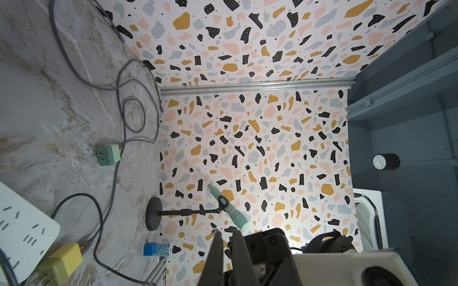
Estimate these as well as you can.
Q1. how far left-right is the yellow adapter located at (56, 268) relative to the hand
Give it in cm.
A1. 26.3 centimeters to the left

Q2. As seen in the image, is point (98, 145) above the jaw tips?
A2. yes

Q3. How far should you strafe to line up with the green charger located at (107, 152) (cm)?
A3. 26.8 centimeters to the left

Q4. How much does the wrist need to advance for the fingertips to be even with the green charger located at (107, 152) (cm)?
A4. approximately 25.8 centimeters

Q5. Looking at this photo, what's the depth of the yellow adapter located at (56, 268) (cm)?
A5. approximately 24.7 centimeters

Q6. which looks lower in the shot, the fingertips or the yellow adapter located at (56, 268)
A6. the yellow adapter located at (56, 268)

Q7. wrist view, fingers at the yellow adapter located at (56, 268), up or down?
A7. down

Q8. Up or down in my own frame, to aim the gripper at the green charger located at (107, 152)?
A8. down

